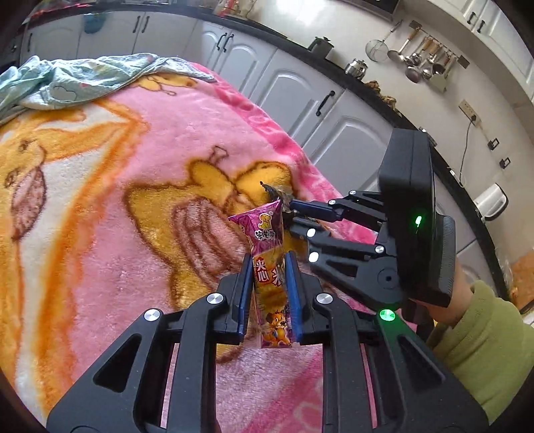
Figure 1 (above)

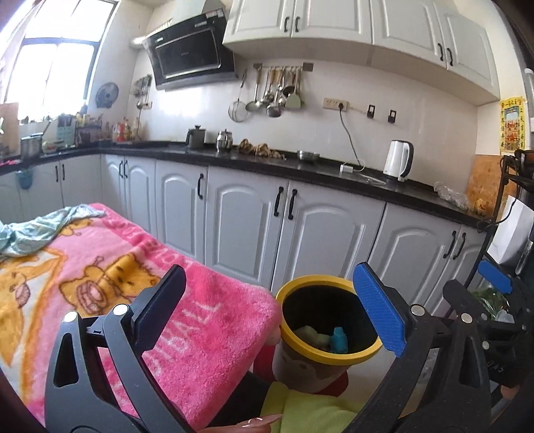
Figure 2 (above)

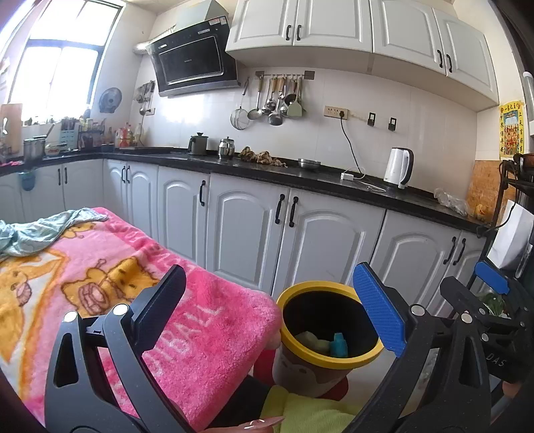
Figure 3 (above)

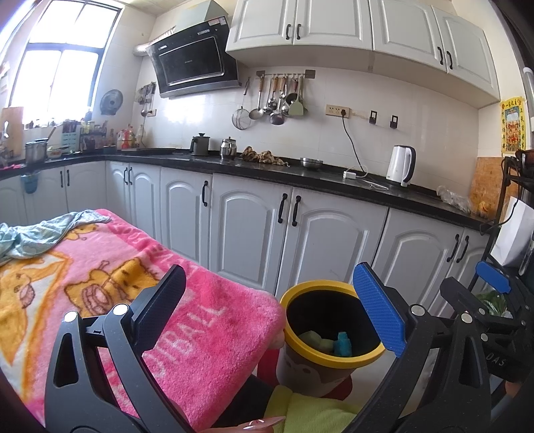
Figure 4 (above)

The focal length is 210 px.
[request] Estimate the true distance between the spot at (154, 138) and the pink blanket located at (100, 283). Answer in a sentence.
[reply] I get 75.9 in.
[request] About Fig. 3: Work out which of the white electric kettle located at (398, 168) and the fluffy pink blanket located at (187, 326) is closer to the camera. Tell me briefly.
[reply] The fluffy pink blanket.
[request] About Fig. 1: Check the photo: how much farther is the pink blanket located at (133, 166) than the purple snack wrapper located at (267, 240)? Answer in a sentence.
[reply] I'd say 2.1 in.
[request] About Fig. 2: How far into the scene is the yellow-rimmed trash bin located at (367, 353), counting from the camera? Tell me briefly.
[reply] Around 10.8 in.
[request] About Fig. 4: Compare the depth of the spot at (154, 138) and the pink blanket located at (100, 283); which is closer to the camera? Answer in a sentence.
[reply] The pink blanket located at (100, 283) is closer.
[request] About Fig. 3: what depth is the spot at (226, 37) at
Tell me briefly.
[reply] Estimated at 39.6 in.
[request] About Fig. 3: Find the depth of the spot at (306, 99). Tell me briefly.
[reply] About 47.8 in.
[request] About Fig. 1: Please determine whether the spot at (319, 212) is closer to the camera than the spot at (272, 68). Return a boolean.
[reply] True
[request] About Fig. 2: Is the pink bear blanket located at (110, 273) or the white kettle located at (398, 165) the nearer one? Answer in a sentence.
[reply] The pink bear blanket is closer.
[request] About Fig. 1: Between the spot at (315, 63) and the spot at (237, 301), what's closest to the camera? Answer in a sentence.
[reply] The spot at (237, 301) is the nearer one.
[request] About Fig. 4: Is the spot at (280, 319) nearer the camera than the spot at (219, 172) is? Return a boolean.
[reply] True
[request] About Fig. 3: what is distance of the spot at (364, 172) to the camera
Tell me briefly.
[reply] 46.4 in.
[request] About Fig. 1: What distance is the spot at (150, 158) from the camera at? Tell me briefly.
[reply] Depth: 7.2 in.
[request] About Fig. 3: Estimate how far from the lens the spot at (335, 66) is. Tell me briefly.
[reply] About 41.1 in.
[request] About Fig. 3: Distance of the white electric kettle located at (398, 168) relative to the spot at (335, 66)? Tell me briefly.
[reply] Just about 30.4 in.
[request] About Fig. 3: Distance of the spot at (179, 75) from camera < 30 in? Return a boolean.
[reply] False
